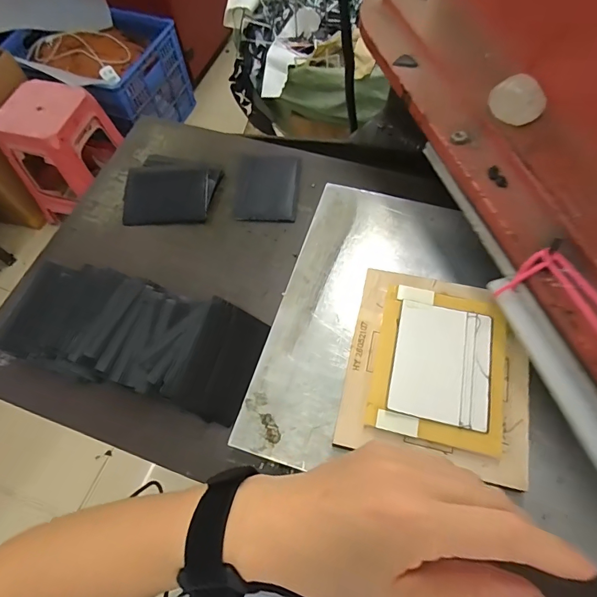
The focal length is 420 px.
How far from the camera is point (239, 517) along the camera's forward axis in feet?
0.710

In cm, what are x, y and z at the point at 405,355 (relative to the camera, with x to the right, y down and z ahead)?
(9.6, 5.1, 37.7)

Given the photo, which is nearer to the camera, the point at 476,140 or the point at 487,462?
the point at 487,462

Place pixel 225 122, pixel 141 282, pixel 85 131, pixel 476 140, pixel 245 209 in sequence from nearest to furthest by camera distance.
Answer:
pixel 476 140, pixel 141 282, pixel 245 209, pixel 85 131, pixel 225 122

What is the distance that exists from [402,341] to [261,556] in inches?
9.02

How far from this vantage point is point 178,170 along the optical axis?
0.547 m

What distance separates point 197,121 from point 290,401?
2064 mm

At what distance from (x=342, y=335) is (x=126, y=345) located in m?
0.224

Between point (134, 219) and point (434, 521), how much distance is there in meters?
0.496

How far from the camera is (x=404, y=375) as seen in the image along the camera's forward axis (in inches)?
14.54

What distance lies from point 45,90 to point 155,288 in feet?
4.677

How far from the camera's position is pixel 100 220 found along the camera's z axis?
54.3cm

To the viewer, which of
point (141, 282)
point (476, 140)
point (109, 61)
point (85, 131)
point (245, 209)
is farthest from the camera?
point (109, 61)

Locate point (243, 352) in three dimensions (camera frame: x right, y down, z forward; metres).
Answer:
(-0.057, 0.056, 0.436)

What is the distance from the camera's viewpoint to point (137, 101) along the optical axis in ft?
5.640

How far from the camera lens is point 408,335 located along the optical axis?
1.263ft

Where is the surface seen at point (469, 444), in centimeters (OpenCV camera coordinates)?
(14.2, 12.1, 34.8)

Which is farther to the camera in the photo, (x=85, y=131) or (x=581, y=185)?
(x=85, y=131)

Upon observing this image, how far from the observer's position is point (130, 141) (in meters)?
0.600

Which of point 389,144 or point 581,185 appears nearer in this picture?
point 581,185

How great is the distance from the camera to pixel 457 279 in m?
0.440

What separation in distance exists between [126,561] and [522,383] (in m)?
0.337

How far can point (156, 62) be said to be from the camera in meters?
1.753
